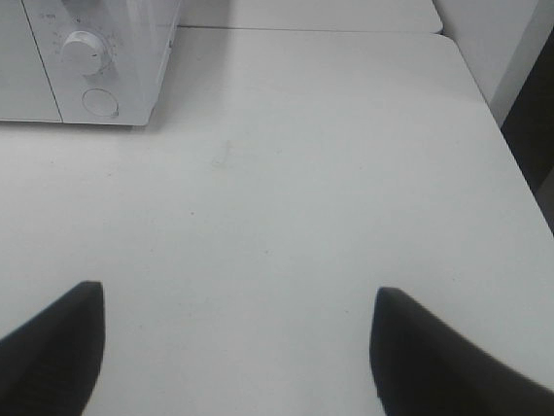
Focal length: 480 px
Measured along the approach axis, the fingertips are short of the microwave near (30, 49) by 38.4 centimeters.
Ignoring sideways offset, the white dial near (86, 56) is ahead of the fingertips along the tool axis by 36.6 centimeters.
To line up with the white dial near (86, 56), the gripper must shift left.
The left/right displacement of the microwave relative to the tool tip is 19.3 centimeters to the left.
